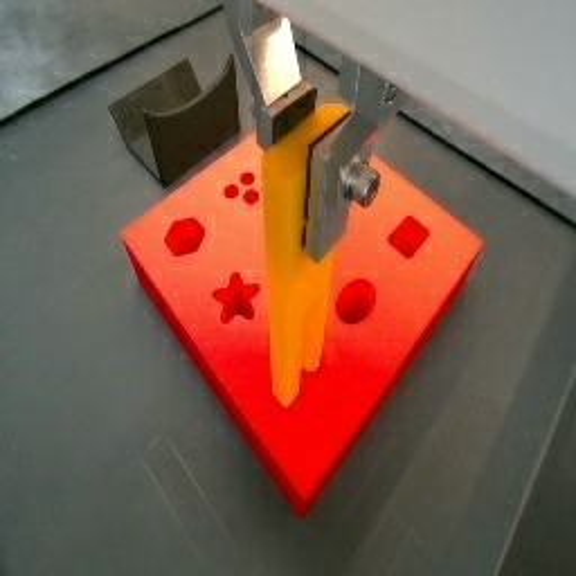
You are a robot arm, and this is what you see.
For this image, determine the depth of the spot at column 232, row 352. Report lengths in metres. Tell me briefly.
About 0.258 meters from the camera.
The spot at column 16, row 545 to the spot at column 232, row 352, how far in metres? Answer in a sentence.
That's roughly 0.180 meters.
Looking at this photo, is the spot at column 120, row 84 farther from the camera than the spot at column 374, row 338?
Yes
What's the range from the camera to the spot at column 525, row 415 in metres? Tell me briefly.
Depth: 0.286 meters.
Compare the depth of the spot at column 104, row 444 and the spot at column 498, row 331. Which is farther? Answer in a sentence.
The spot at column 498, row 331 is deeper.
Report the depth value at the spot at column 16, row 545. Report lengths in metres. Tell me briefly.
Maybe 0.245 meters.
